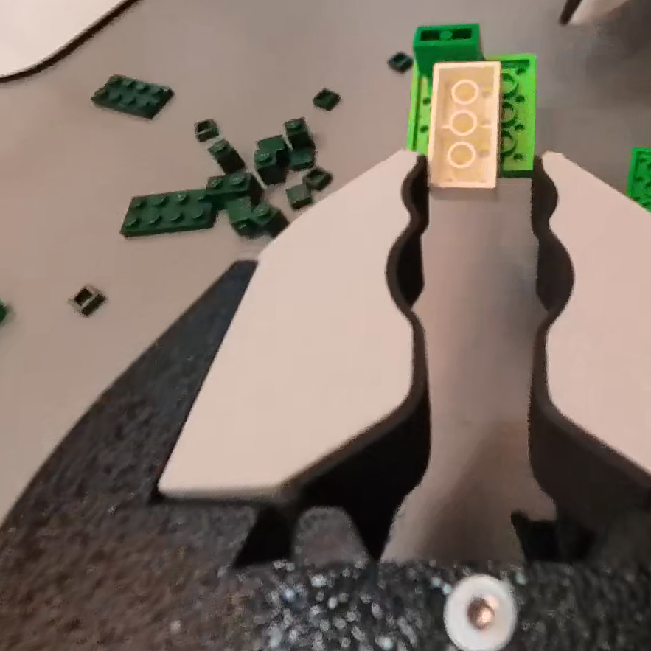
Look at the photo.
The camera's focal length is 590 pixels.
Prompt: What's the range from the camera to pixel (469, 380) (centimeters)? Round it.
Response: 17 centimeters.

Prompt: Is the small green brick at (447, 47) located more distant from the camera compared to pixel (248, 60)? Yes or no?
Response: No.

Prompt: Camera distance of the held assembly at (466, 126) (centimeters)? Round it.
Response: 13 centimeters.

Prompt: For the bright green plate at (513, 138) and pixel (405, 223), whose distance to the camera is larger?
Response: The bright green plate at (513, 138).

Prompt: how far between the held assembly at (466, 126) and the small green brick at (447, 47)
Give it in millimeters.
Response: 21 millimeters.

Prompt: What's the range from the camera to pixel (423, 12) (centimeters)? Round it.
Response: 24 centimeters.

